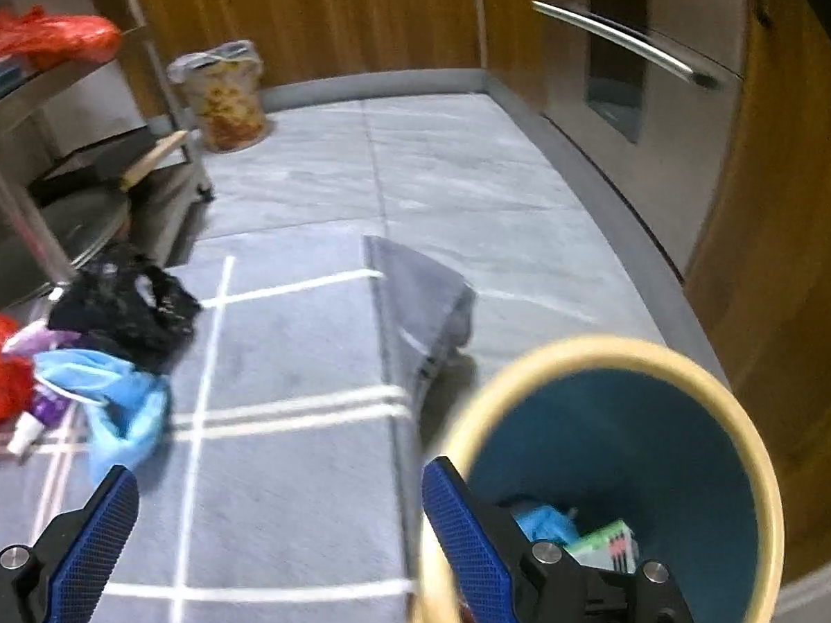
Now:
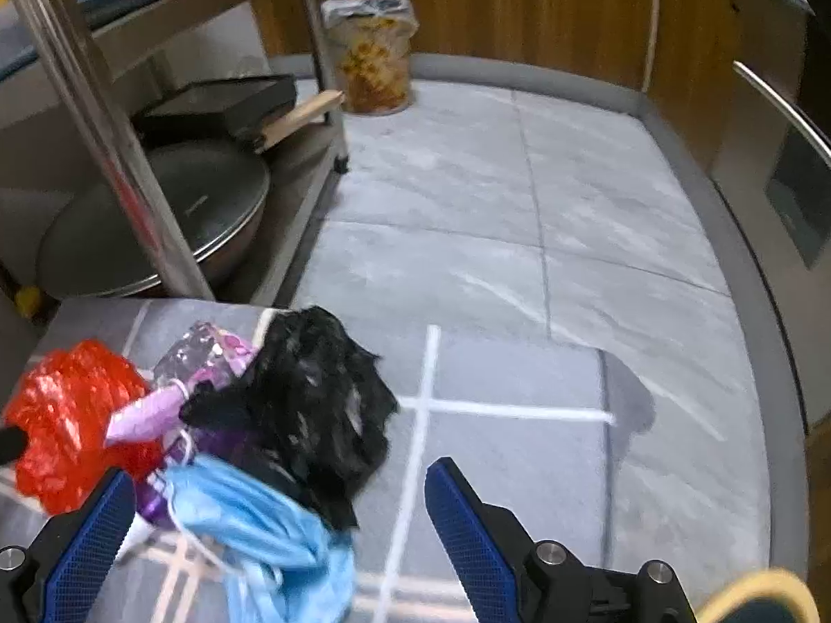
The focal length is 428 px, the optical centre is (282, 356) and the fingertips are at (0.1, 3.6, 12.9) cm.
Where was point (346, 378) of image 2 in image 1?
[137, 272]
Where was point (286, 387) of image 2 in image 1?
[96, 280]
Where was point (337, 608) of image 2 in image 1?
[152, 418]
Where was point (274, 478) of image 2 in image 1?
[101, 347]
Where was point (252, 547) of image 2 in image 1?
[85, 386]
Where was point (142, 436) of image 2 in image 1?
[27, 353]
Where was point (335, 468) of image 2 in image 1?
[144, 338]
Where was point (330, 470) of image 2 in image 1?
[141, 339]
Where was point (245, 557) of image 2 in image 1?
[81, 395]
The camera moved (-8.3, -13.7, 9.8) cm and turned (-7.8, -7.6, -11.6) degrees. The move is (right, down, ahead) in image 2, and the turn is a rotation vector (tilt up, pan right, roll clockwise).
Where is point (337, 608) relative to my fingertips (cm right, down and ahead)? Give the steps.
Match in image 1: (152, 418)
Lens distortion: too large to triangulate
Depth ≈ 18.9 cm
Right of the camera ≈ 2.8 cm
Down from the camera ≈ 12.8 cm
Offset = (right, down, depth) − fingertips = (2.8, 12.8, 18.9) − (0.1, 3.6, 12.9) = (2.7, 9.2, 6.0) cm
If I closed now, would that point be between the fingertips? no
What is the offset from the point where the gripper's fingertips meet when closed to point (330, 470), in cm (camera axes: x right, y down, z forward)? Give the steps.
Match in image 1: (141, 339)
Lens distortion: small
Corrected for the turn = (141, 339) rotated by (7.8, 7.6, 11.6) degrees = (211, 260)
Parallax in y = 260 − 470 = -210 px
Pixels from centre = 260 − 356 = -96 px
Depth = (focal length × move down − pixels from centre × move ahead) ÷ parallax = (428 × (-13.7) − (-96) × 9.8) ÷ (-210) = (-5863.6 − (-940.8)) ÷ (-210) = -4922.8 ÷ (-210) = 23.4 cm
Right of the camera ≈ 2.7 cm
Down from the camera ≈ 6.4 cm
Offset = (right, down, depth) − fingertips = (2.7, 6.4, 23.4) − (0.1, 3.6, 12.9) = (2.6, 2.8, 10.5) cm
If I closed now, would that point be between the fingertips? no
